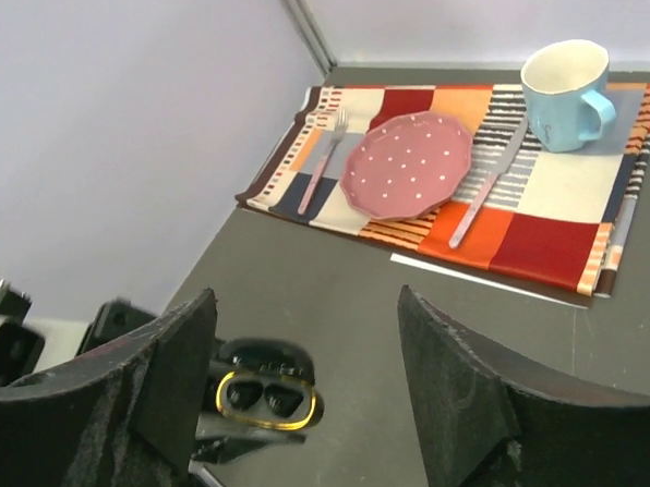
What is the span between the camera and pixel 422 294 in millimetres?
525

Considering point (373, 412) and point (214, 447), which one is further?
point (373, 412)

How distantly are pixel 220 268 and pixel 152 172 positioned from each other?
0.628 feet

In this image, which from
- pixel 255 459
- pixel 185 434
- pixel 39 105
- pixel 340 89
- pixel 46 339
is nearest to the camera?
pixel 185 434

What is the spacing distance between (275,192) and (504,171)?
372 mm

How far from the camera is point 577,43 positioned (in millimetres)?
468

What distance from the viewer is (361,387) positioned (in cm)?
49.7

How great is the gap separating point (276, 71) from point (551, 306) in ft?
2.092

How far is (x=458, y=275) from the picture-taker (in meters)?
0.516

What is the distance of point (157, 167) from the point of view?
2.275 feet

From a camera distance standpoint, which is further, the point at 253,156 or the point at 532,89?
the point at 253,156

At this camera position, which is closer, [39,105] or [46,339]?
[46,339]

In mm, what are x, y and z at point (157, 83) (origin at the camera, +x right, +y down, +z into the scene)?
(-261, -250, 658)

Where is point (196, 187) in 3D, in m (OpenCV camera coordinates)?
(-0.228, -0.099, 0.757)

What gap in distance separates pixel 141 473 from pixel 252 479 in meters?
0.476

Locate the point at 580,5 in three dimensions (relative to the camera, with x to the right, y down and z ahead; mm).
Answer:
(335, -311, 558)

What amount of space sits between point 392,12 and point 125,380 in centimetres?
79.0

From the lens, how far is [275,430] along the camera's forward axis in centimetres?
21.4

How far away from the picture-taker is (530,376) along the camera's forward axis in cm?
7.8

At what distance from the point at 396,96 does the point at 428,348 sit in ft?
2.217

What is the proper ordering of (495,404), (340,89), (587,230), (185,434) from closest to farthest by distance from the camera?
(495,404)
(185,434)
(587,230)
(340,89)

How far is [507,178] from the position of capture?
55.3 cm

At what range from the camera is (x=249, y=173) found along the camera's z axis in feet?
2.733
